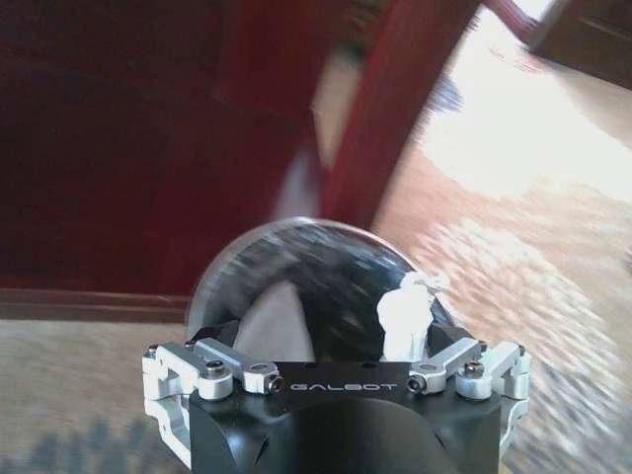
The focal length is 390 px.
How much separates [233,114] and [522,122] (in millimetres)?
1030

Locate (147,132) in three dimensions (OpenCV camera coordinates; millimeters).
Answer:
(-273, -177, 639)

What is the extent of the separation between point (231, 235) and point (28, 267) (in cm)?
25.0

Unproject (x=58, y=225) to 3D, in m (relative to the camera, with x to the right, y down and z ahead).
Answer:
(-0.327, -0.018, 0.496)

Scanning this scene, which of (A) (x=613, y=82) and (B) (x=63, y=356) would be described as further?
(A) (x=613, y=82)

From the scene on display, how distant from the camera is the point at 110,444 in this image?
0.434m

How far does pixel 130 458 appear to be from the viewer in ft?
1.413

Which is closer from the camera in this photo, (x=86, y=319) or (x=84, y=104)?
(x=86, y=319)

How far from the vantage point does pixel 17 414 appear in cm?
42.7

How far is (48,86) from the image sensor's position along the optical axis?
63.2cm

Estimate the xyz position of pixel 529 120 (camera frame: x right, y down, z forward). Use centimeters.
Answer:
(74.6, -40.5, 131.3)

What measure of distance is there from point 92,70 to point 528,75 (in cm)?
161.2

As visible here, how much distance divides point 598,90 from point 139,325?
6.925ft

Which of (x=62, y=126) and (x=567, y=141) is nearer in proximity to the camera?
(x=62, y=126)

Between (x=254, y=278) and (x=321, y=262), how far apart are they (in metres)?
0.071

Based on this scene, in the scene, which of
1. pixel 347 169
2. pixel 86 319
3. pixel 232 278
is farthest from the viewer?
pixel 86 319

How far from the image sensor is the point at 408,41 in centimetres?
32.2

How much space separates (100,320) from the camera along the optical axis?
50.6 centimetres

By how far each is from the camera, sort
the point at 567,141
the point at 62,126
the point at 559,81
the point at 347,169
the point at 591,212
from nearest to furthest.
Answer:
the point at 347,169 < the point at 62,126 < the point at 591,212 < the point at 567,141 < the point at 559,81

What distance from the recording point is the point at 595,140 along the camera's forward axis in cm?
138.1

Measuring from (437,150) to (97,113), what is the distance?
0.791m

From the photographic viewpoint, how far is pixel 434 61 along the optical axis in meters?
0.338

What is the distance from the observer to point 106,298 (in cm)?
46.8
